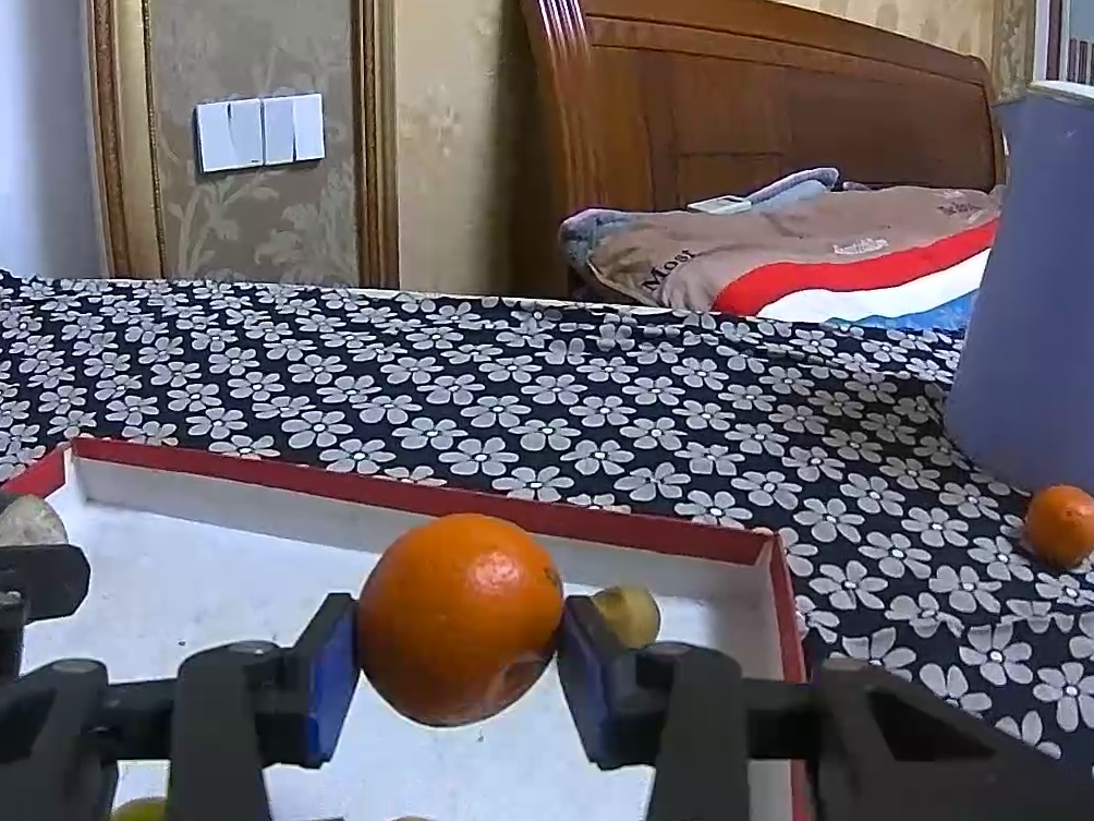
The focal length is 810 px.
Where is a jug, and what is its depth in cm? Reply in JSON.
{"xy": [1071, 389], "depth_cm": 36.1}
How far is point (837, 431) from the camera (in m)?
0.450
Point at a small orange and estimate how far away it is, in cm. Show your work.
Position in the image: (460, 606)
Opposite edges: (381, 695), (536, 540)
Span in the image = sqrt((536 - 381)^2 + (695 - 540)^2) = 219 px
Physical span: about 3.8 cm
Distance = focal length * physical span / span in the image = 810 * 3.8 / 219 = 14.1 cm
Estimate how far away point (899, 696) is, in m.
0.076
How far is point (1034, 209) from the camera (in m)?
0.369
